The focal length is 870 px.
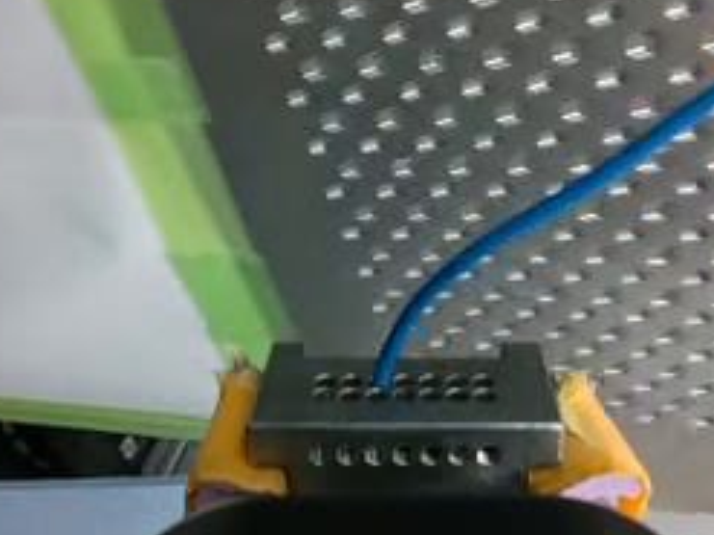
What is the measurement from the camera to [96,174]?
1.154 feet

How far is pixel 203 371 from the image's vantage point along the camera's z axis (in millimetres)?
432

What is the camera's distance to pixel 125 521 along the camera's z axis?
49.9cm

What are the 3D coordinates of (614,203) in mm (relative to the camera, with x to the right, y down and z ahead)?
(84, -21, 282)

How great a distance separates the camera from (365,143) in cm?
29.7

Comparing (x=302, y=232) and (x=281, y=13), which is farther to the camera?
(x=302, y=232)

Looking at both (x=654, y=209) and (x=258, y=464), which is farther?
(x=654, y=209)

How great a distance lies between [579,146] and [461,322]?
0.104m

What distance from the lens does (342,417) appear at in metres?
0.115

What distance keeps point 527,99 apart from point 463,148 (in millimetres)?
29

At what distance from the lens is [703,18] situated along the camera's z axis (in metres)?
0.230

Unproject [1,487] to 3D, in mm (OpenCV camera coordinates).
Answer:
(-203, 126, 506)

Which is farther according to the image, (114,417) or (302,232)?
(114,417)

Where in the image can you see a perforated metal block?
[403,417]

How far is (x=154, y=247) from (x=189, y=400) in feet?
0.381

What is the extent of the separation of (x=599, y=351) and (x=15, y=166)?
0.818 feet

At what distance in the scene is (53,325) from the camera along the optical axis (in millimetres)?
447

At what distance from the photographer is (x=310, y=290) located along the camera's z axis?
0.361 metres
